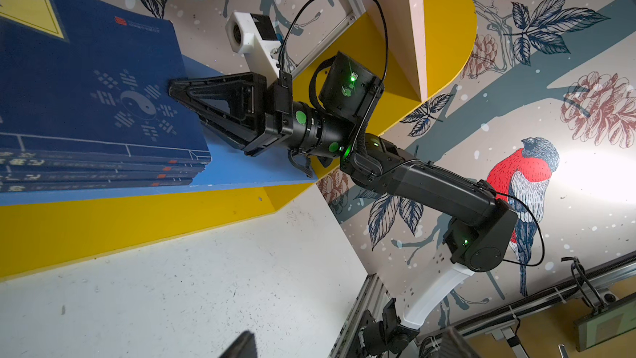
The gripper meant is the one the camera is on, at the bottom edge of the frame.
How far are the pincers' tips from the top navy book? The Euclidean distance from the gripper fingertips to the top navy book is 25 centimeters.
